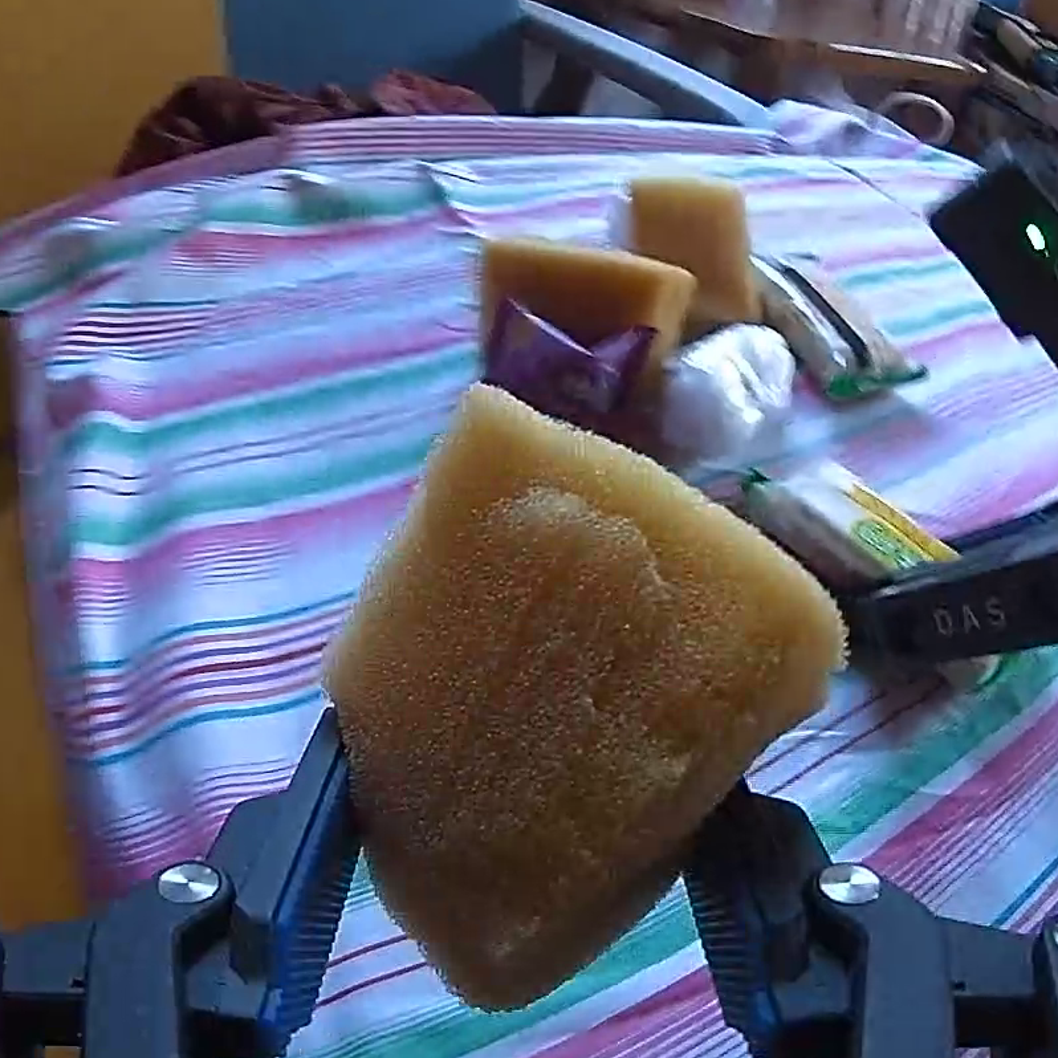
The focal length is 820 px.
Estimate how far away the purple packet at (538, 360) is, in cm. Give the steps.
Actual span ≈ 5.5 cm
Endpoints: (485, 350), (636, 380)
Apparent span = √((636 − 485)² + (380 − 350)²) = 154 px
Depth = focal length × actual span / apparent span = 820 × 5.5 / 154 = 29.3 cm
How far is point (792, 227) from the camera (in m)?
0.46
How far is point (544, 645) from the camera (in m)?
0.09
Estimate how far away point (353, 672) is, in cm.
10.4
